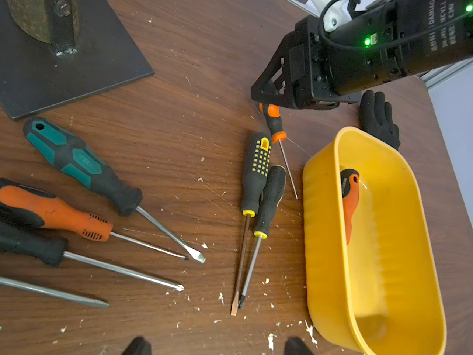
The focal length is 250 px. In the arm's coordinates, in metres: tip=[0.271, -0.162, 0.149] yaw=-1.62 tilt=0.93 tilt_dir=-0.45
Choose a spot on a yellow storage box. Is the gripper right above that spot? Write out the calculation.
Yellow storage box: pixel (320, 229)
Going straight down, the gripper lands at: (139, 319)
Offset right in the picture ≈ 0.183 m
Offset up in the picture ≈ 0.083 m
Picture right, in the arm's axes = (cos(yaw), sin(yaw)) = (cos(-1.62), sin(-1.62)) = (-0.049, -0.999)
Picture up, in the arm's axes = (-sin(yaw), cos(yaw)) = (0.999, -0.049)
Move = offset right × picture right + offset up × picture up = 0.183 × (-0.049, -0.999) + 0.083 × (0.999, -0.049) = (0.074, -0.187) m
Goal = tip + move = (0.271, -0.162) + (0.074, -0.187) = (0.345, -0.349) m
Distance to move = √(0.074² + (-0.187)²) = 0.201 m
Lined up (within 0.02 m)? 0.201 ≥ 0.02, so no
